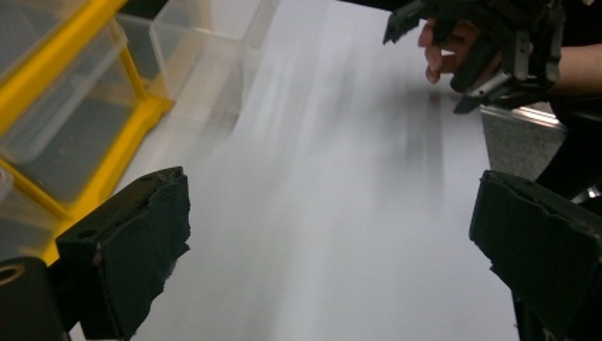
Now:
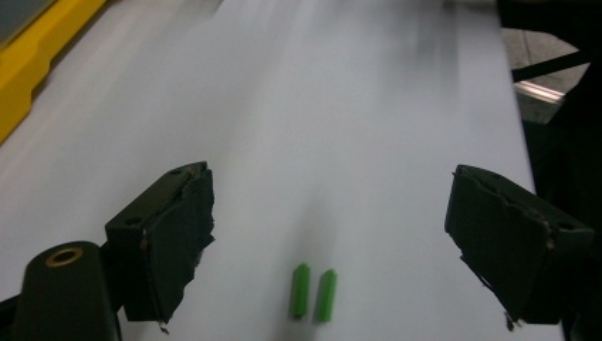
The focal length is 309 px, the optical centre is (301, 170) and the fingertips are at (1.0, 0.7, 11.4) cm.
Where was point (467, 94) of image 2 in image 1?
[452, 192]
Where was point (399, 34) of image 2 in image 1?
[390, 135]
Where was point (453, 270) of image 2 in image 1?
out of view
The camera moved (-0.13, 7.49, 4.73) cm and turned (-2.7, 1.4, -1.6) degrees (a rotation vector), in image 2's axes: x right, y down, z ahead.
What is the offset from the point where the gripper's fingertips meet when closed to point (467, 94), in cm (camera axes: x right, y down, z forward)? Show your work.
Match in image 1: (452, 192)
Lens distortion: small
Corrected for the turn = (452, 192) rotated by (2.7, -1.4, 1.6) degrees = (442, 181)
Shift in y = 181 - 94 = 87 px
Pixels from centre = 181 - 170 = 11 px
Depth = (focal length * move down - pixels from centre * move ahead) / shift = (309 * 7.49 - 11 * 4.73) / 87 = (2314.41 - 52.03) / 87 = 2262.38 / 87 = 26.0 cm
Right of the camera ≈ 14.1 cm
Down from the camera ≈ -6.5 cm
Offset = (right, down, depth) - fingertips = (14.1, -6.5, 26.0) - (1.0, 0.7, 11.4) = (13.1, -7.2, 14.6) cm
Between the fingers? no
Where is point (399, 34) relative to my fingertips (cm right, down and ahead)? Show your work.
Match in image 1: (390, 135)
Lens distortion: small
Corrected for the turn = (390, 135) rotated by (2.7, -1.4, 1.6) degrees = (384, 123)
Shift in y = 123 - 34 = 89 px
Pixels from centre = 123 - 170 = -47 px
Depth = (focal length * move down - pixels from centre * move ahead) / shift = (309 * 7.49 - (-47) * 4.73) / 89 = (2314.41 - (-222.31)) / 89 = 2536.72 / 89 = 28.5 cm
Right of the camera = (x - centre x) * depth / focal length = (399 - 301) * 28.5 / 309 = 9.0 cm
Down from the camera = (y - centre y) * depth / focal length = (34 - 170) * 28.5 / 309 = -12.5 cm
Offset = (right, down, depth) - fingertips = (9.0, -12.5, 28.5) - (1.0, 0.7, 11.4) = (8.0, -13.2, 17.1) cm
Between the fingers? no
